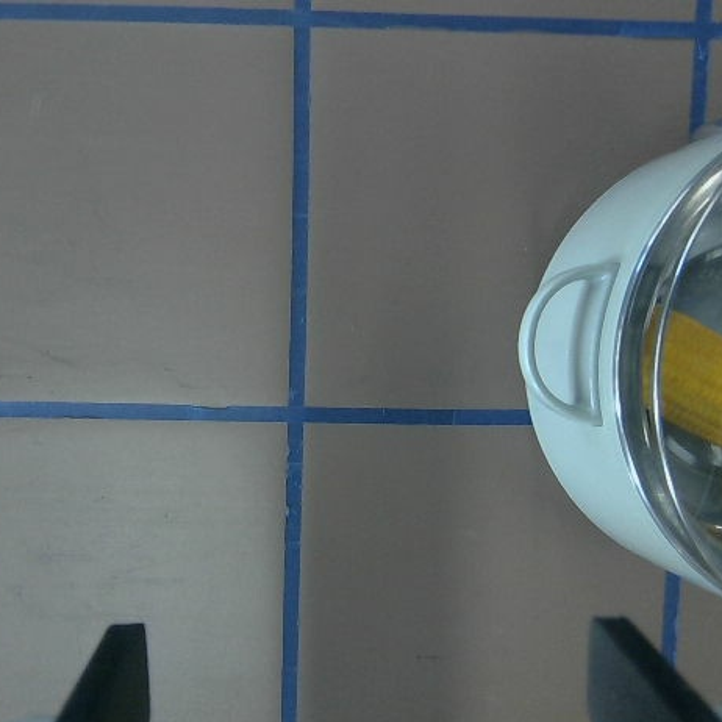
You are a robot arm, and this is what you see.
The pot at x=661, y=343: lateral and vertical shift needed to align the TCP in cm? Right: 14.2 centimetres, up: 5.6 centimetres.
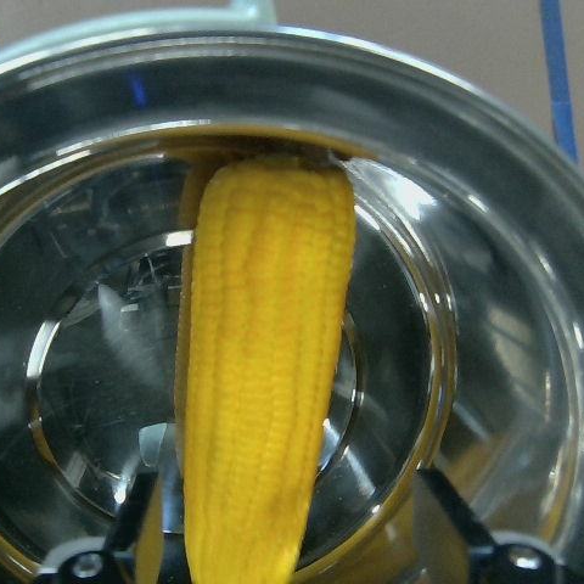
The pot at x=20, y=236: lateral and vertical shift needed to align the TCP in cm? Left: 9.1 centimetres, up: 7.3 centimetres.
